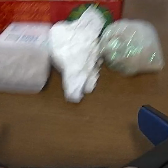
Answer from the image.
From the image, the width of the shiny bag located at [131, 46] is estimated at 6.5 cm.
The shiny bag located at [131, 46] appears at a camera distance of 22.4 cm.
